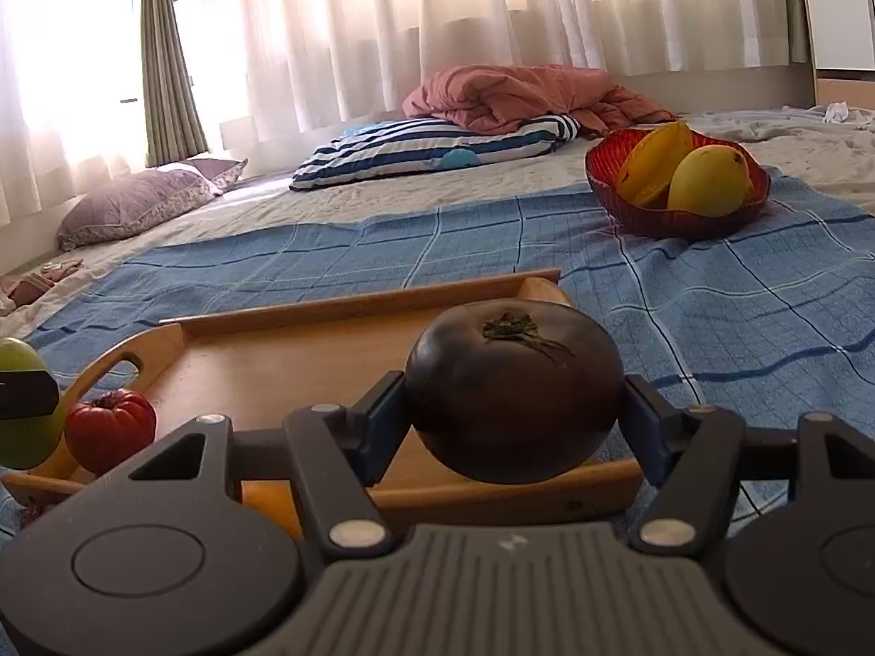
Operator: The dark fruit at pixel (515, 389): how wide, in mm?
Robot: 52
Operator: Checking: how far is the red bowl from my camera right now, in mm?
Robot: 645
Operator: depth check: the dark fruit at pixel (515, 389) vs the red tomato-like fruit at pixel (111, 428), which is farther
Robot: red tomato-like fruit
